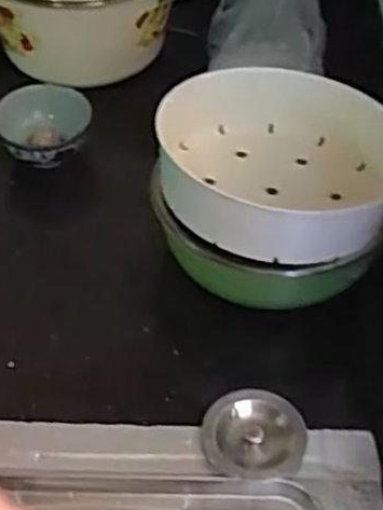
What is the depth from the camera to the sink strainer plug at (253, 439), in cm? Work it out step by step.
Edge pixels: (199, 434), (308, 434)
True size across the view ≈ 9.2 cm
Size in pixels = 308 − 199 = 109 px
Focal length ≈ 750 px
Distance from the camera = focal length × true size / size in pixels = 750 × 9.2 / 109 = 63.3 cm
